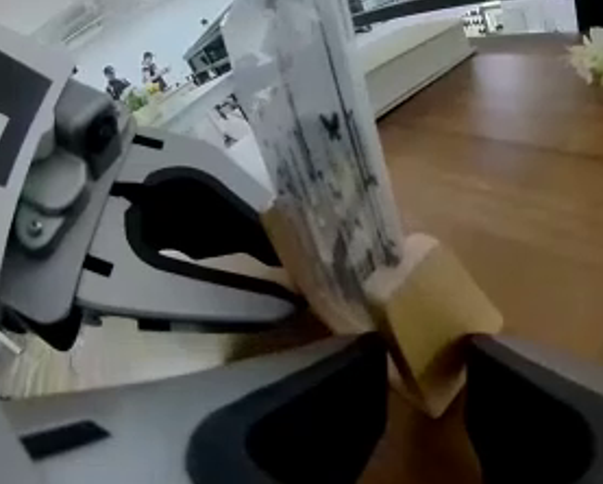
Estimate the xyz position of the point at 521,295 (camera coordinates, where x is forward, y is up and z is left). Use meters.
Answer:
(0.119, -0.027, -0.089)

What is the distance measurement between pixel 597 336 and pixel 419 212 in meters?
0.121

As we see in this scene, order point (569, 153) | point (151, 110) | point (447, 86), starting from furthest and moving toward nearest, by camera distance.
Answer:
point (151, 110)
point (447, 86)
point (569, 153)

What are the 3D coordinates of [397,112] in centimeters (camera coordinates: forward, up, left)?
(30.8, 13.0, -9.1)

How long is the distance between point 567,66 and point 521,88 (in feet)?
0.183

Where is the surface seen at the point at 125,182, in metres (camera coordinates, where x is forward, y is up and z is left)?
(0.162, 0.025, 0.086)

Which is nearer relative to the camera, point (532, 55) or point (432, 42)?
point (532, 55)

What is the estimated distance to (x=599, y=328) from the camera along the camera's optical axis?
8.9 cm

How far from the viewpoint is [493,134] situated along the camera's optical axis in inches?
7.76

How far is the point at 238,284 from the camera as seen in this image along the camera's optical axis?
161 mm

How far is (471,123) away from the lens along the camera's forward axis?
0.725 feet

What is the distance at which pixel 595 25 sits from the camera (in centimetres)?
23.5

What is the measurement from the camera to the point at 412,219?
190 mm

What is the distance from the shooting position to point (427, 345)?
0.102 meters

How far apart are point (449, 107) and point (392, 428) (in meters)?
0.254

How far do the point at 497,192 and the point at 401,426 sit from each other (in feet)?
0.420

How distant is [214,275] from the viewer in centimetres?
15.9

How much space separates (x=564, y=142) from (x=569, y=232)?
7.5 cm

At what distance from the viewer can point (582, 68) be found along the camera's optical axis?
0.533 feet

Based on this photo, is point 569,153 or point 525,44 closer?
point 569,153

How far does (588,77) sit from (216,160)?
272 millimetres

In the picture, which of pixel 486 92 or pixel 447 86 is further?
pixel 447 86

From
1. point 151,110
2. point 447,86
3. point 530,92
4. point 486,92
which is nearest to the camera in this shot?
point 530,92
